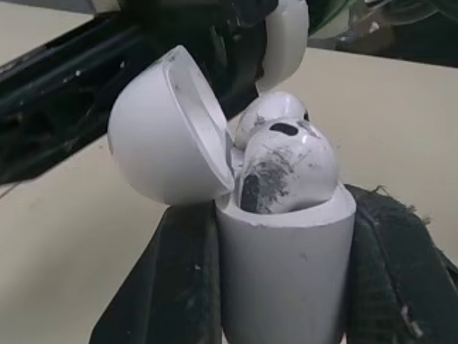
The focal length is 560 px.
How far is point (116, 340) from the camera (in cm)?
6.4
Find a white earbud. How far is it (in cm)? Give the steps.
Location: (290, 169)
Edges: (242, 166), (338, 166)
Apparent size = 338 - 242 = 96 px
Physical size ≈ 1.4 cm
Depth = focal length · physical size / apparent size = 560 · 1.4 / 96 = 8.2 cm
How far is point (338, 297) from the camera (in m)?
0.079
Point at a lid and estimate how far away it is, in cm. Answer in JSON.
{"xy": [170, 140], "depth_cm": 7.9}
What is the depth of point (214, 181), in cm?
7.8
